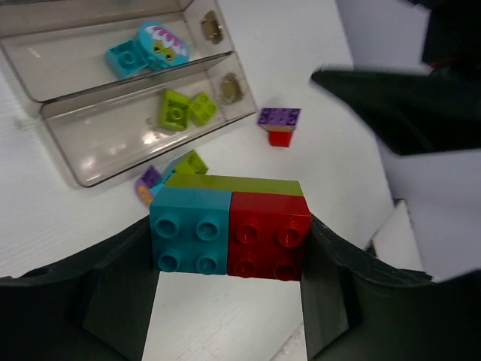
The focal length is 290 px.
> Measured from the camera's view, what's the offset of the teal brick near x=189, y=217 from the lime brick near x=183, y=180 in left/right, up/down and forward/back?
Right by 0.007 m / down by 0.014 m / back by 0.022 m.
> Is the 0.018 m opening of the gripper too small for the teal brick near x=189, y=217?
Yes.
